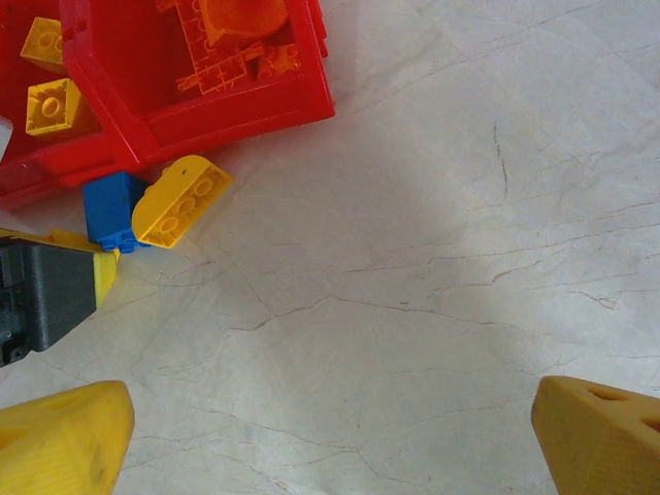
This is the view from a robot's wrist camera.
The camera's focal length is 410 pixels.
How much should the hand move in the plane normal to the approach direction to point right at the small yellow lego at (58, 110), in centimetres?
left by 17cm, up by 4cm

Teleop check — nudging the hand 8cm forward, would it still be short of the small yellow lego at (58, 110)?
yes

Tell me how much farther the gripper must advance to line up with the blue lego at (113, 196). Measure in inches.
about 7in

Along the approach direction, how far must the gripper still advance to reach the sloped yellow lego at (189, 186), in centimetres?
about 16cm

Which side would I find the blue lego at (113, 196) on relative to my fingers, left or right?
left

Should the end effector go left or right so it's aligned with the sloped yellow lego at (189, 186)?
left

